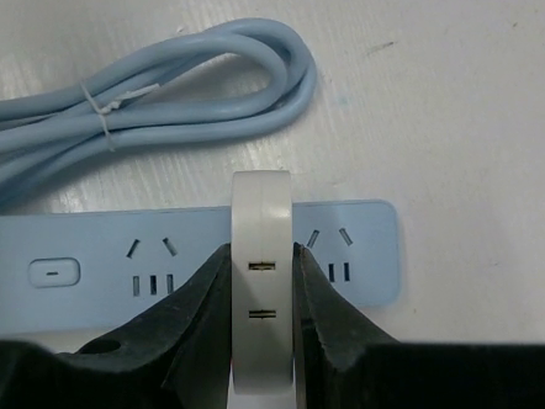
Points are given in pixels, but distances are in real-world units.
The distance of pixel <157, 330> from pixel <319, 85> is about 16.2 cm.
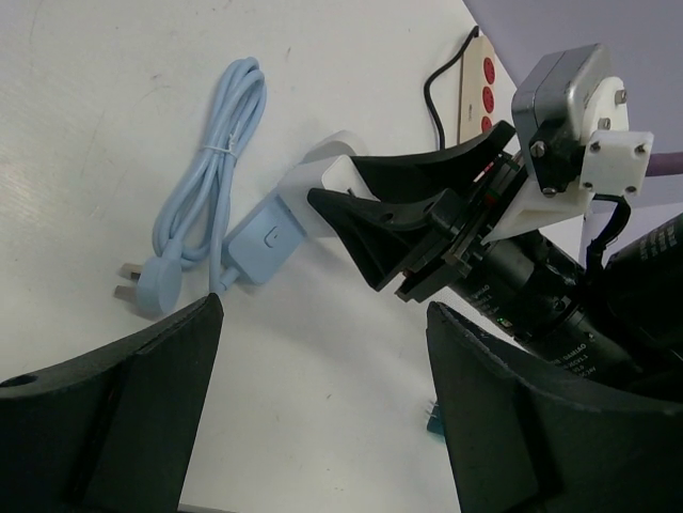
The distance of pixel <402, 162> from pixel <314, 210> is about 7.3 cm.
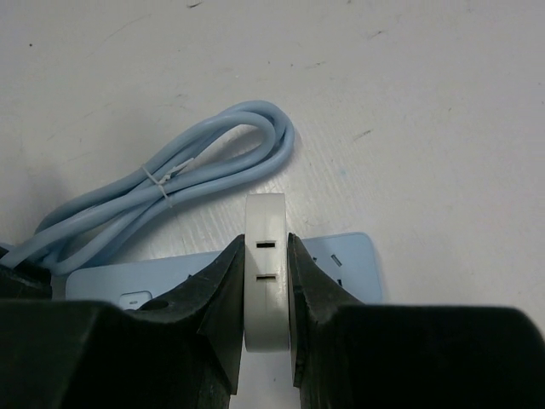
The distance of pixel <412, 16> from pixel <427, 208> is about 15.4 cm.
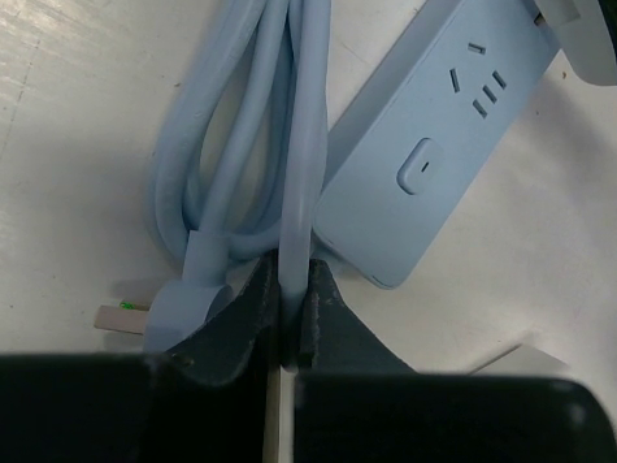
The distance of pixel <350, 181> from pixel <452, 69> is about 5.1 cm.
